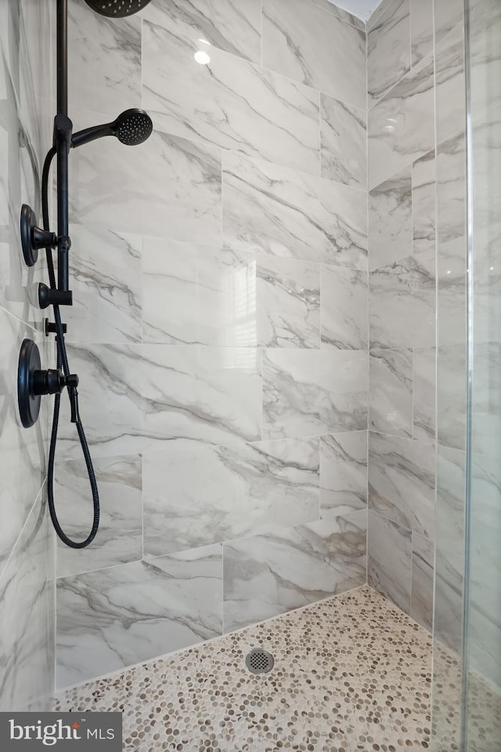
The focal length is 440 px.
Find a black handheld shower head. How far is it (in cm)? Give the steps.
Location: (120, 128)
Opposite edges: (71, 139), (152, 122)
Size in the image = √((152 - 71)² + (139 - 122)²) = 83 px
Physical size ≈ 17.9 cm
Distance = focal length × physical size / size in the image = 440 × 17.9 / 83 = 94.9 cm
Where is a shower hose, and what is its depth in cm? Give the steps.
Location: (57, 397)
Opposite edges: (48, 153), (79, 547)
Size in the image = √((79 - 48)² + (547 - 153)²) = 395 px
Physical size ≈ 86.1 cm
Distance = focal length × physical size / size in the image = 440 × 86.1 / 395 = 95.9 cm
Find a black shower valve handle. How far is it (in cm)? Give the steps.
Location: (52, 381)
Opposite edges: (32, 382), (77, 381)
Size in the image = √((77 - 32)² + (382 - 381)²) = 45 px
Physical size ≈ 8.4 cm
Distance = focal length × physical size / size in the image = 440 × 8.4 / 45 = 82.1 cm
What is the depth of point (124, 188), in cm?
125.2
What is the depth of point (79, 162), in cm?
119.7
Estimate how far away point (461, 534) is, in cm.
76.4
